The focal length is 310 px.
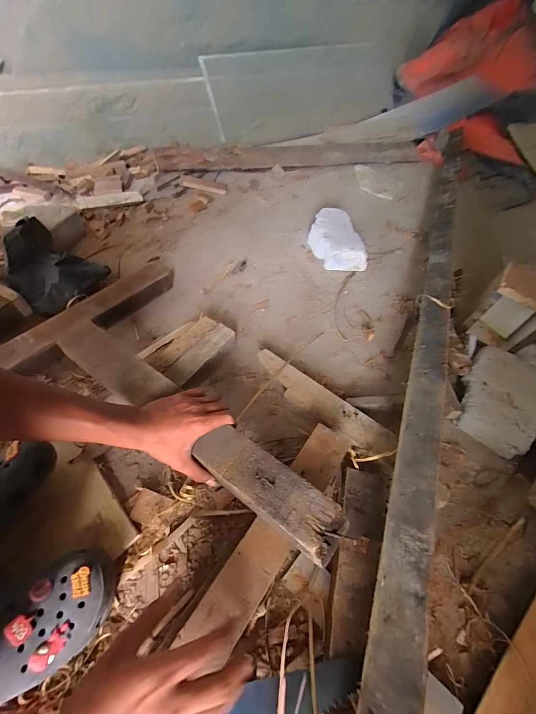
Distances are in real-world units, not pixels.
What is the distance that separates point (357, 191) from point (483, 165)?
2.046 ft

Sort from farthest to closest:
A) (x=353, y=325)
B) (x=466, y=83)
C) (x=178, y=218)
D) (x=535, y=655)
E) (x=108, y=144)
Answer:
(x=466, y=83), (x=108, y=144), (x=178, y=218), (x=353, y=325), (x=535, y=655)

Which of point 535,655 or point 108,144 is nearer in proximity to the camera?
point 535,655

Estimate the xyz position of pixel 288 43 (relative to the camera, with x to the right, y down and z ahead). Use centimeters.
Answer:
(7.9, -118.6, 115.7)

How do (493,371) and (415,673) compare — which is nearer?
(415,673)

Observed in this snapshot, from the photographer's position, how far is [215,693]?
0.262m

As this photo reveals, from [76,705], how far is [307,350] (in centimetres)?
56.9

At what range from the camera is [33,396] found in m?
0.313

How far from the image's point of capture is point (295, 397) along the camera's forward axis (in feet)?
1.874

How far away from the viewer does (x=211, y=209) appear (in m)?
0.964

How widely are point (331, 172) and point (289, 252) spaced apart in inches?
20.39

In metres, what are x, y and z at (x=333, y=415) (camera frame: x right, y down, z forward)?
(0.118, 0.105, 0.547)

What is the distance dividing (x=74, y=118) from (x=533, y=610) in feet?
5.354

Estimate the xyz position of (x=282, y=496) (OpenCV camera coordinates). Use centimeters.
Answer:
(1.9, 17.7, 38.7)

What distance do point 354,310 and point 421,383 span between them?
0.291 m

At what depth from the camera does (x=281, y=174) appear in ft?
3.704

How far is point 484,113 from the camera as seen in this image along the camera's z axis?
148.3 centimetres

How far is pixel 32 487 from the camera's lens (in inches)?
15.69

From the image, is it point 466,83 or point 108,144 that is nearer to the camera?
point 108,144

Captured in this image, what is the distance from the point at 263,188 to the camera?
1.067 m

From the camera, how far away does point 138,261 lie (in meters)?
0.797

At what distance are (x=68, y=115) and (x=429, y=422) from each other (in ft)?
4.460

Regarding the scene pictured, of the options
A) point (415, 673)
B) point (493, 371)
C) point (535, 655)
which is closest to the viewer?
point (415, 673)
